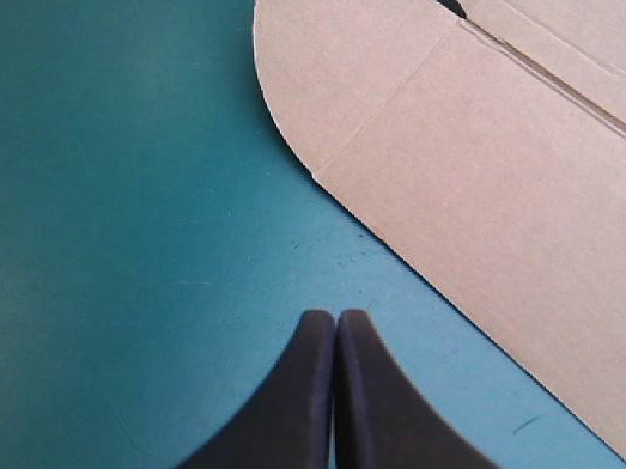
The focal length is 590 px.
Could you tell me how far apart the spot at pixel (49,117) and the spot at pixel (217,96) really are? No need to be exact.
78 mm

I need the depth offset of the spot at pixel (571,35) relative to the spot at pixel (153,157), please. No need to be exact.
-35 mm

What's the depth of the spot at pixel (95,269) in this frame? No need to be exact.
248 mm

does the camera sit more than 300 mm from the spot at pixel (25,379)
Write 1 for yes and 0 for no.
0

